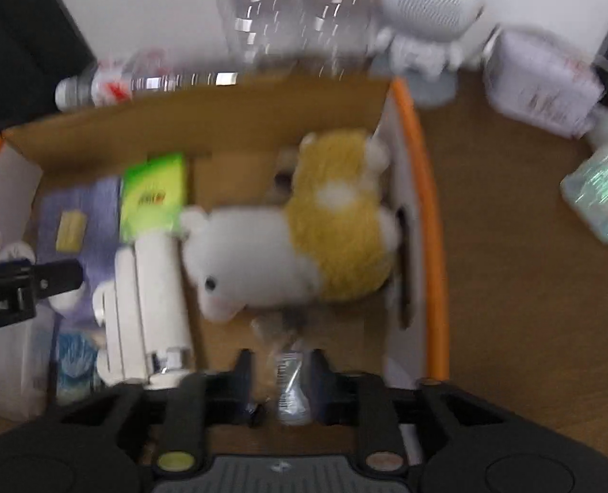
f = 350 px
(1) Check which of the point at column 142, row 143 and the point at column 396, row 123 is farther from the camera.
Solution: The point at column 142, row 143.
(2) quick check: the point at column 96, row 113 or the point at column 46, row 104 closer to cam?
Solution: The point at column 96, row 113.
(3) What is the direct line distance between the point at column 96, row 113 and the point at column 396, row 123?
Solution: 0.201 m.
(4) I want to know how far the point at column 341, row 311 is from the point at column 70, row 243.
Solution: 0.201 m.
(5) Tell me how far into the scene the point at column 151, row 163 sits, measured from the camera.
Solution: 0.242 m.
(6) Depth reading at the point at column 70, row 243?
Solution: 0.225 m.
